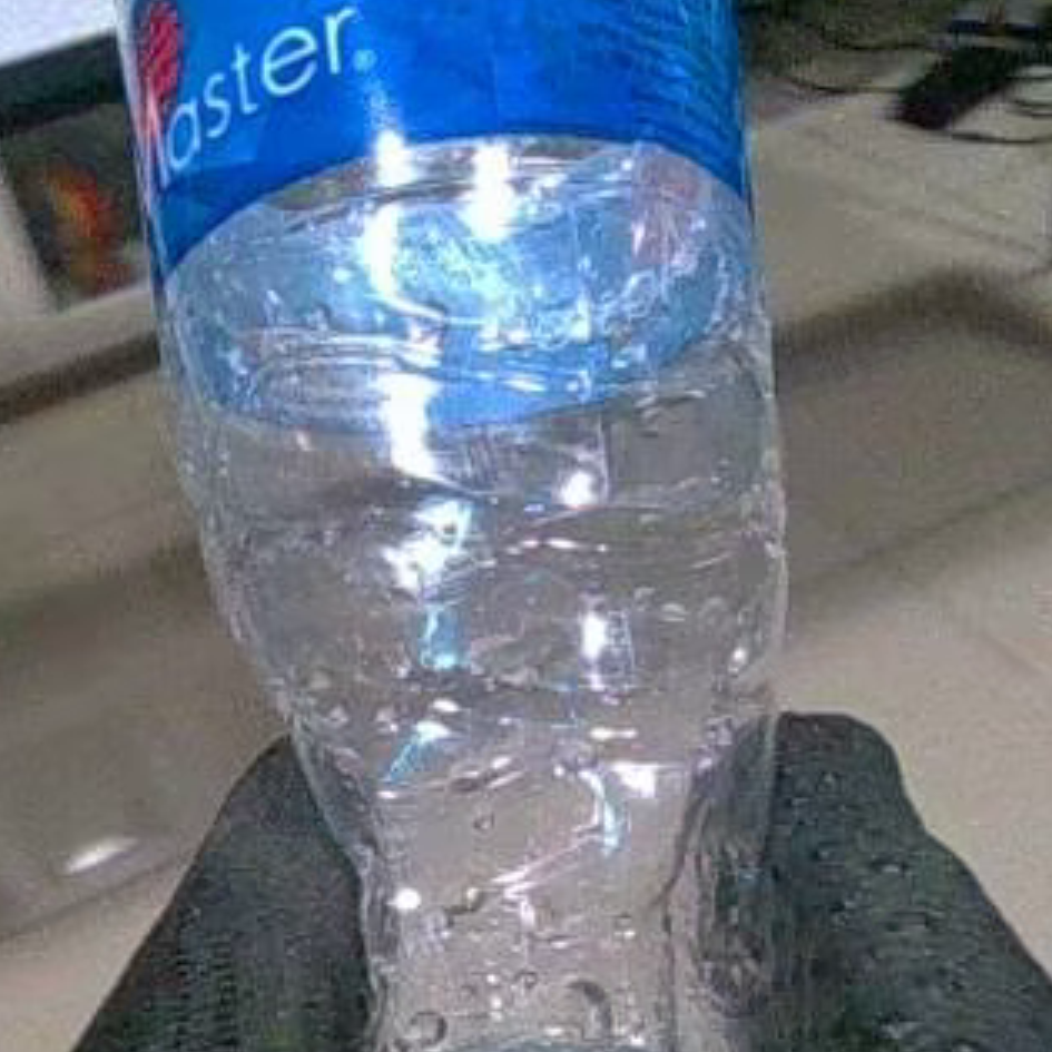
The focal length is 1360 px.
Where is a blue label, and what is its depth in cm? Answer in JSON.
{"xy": [318, 21], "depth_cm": 8.0}
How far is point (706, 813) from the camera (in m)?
0.084
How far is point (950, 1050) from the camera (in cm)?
6.1
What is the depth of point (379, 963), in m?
0.086
